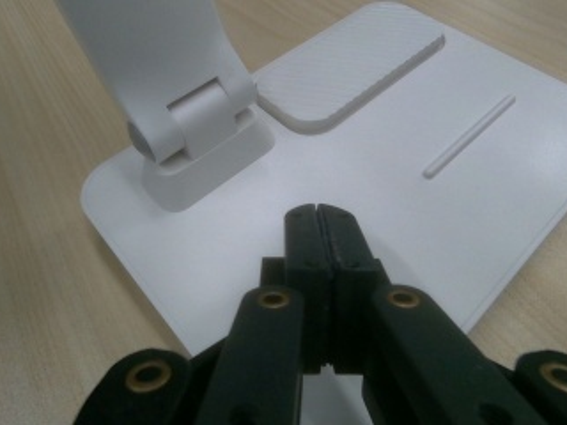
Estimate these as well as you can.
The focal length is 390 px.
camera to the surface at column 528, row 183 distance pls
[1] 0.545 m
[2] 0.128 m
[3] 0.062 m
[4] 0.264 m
2
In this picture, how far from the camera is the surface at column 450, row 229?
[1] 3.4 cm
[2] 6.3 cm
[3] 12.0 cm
3
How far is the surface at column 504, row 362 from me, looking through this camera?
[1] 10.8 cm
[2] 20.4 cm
1
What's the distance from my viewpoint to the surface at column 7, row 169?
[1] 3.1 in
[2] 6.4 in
2
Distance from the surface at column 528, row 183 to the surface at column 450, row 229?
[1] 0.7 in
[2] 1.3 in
2
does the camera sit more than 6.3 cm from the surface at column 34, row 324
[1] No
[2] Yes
2
